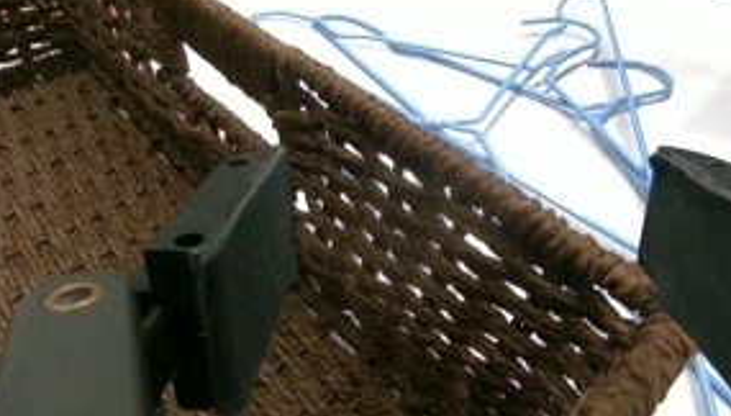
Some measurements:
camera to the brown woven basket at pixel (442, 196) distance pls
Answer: 154 millimeters
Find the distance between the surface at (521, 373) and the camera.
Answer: 154 millimeters
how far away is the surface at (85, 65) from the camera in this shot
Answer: 368 millimeters
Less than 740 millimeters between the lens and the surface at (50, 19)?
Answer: yes
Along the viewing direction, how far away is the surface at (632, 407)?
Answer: 94 millimeters
